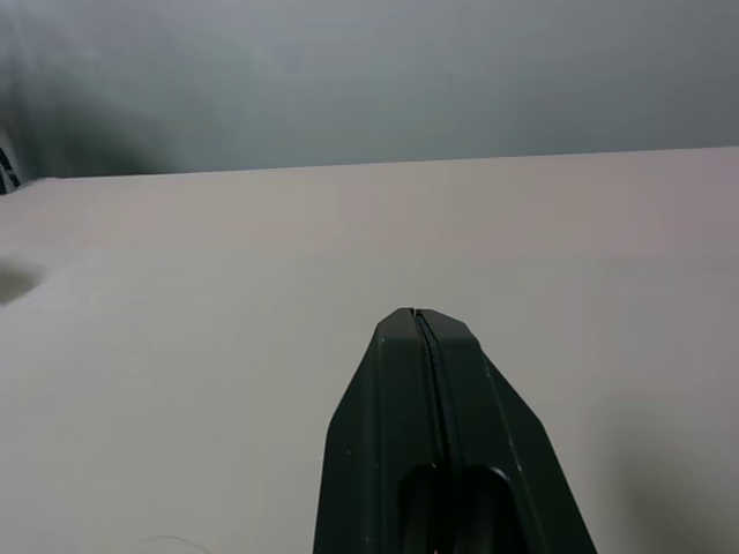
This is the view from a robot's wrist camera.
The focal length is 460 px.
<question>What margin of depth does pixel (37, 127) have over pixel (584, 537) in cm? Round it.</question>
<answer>82 cm</answer>
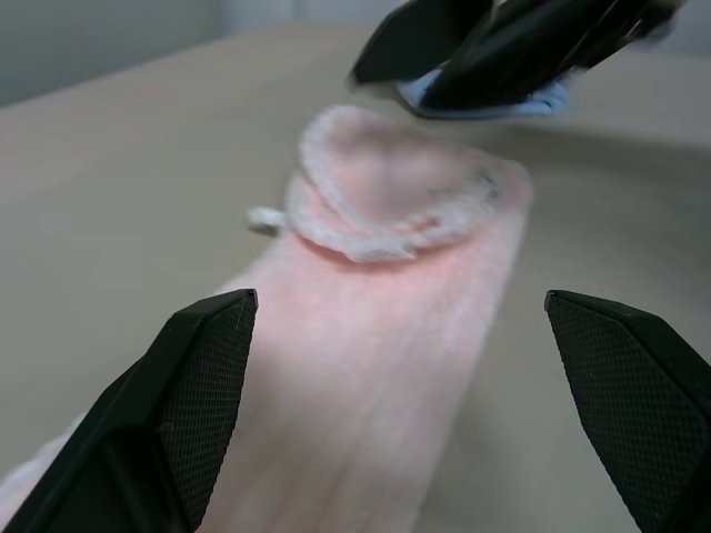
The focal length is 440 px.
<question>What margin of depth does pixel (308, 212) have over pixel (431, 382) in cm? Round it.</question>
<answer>8 cm</answer>
